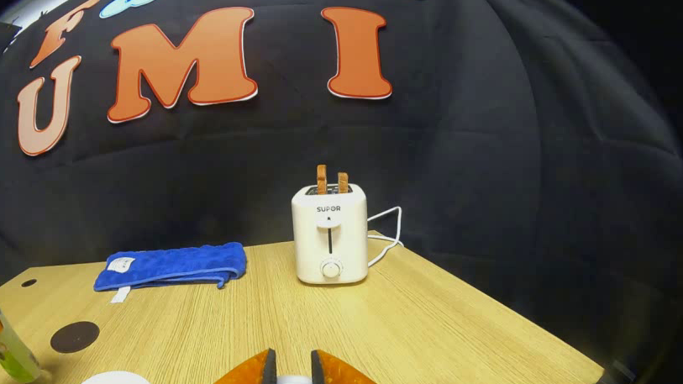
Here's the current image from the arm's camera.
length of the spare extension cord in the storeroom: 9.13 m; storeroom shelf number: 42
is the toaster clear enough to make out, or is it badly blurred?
it's clear enough to make out, even the brand name on its front.

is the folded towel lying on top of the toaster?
no, it's on the table

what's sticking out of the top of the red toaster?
the toaster is white, with bread sticking out

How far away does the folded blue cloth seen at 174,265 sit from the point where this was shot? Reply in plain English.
From the viewpoint of this photo, the folded blue cloth seen at 174,265 is 472 millimetres away.

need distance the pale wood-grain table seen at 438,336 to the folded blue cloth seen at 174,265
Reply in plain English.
The Euclidean distance from the pale wood-grain table seen at 438,336 to the folded blue cloth seen at 174,265 measures 522 millimetres.

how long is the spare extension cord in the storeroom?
the spare extension cord is 9.13 m long.

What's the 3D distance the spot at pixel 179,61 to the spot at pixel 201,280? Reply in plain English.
The Euclidean distance from the spot at pixel 179,61 to the spot at pixel 201,280 measures 594 millimetres.

